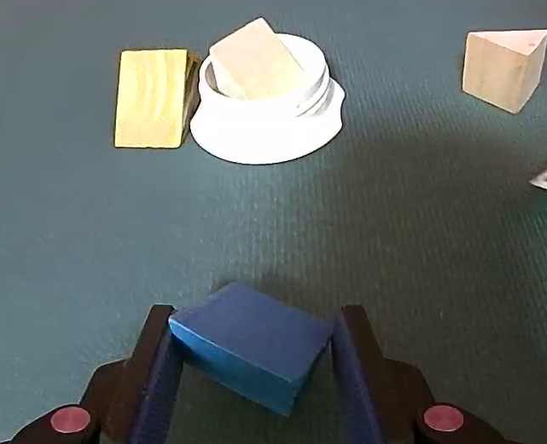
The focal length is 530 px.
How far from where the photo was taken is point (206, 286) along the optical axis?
16.4 centimetres

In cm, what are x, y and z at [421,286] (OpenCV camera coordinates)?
(4.5, 2.0, 15.6)

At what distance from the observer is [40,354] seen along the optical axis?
0.498ft

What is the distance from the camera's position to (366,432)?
87 millimetres

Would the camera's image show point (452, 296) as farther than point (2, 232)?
No

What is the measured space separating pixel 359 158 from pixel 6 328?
5.54 inches

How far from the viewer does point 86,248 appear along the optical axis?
0.589 ft

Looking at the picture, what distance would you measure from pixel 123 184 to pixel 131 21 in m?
0.144

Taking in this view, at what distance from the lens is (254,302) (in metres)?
0.119

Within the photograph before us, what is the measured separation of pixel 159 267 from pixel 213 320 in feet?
0.220

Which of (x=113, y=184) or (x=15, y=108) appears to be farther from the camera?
(x=15, y=108)

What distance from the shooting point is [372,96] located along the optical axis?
0.720 ft

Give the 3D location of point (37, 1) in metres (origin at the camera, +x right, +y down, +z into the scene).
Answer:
(-0.178, -0.164, 0.342)

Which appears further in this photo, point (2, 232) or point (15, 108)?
point (15, 108)

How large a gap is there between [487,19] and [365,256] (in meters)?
0.175

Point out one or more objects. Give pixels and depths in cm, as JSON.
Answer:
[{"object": "yellow wooden block", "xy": [154, 97], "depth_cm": 20.7}, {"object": "blue block", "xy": [251, 355], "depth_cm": 10.5}, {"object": "pale wooden block", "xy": [257, 67], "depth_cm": 19.8}, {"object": "white round holder", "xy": [268, 117], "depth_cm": 19.1}, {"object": "wooden triangular prism", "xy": [503, 70], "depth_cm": 19.2}]

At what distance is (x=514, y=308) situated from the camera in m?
0.146

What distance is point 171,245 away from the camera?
6.96 inches
